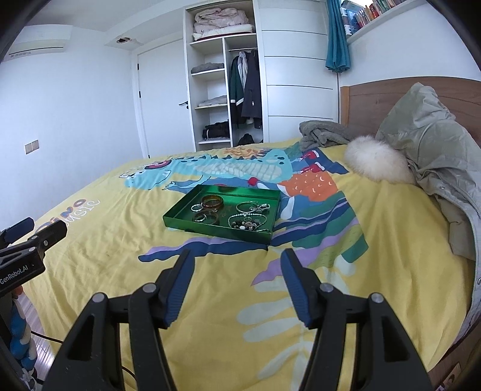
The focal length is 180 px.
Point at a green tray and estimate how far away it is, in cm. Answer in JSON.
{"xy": [184, 222], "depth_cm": 47.2}
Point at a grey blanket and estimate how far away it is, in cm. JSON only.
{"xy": [318, 133], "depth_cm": 85.0}
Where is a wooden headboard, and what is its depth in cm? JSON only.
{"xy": [366, 103], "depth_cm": 82.6}
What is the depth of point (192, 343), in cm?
21.7
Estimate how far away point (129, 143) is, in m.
2.26
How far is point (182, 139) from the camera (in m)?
2.37
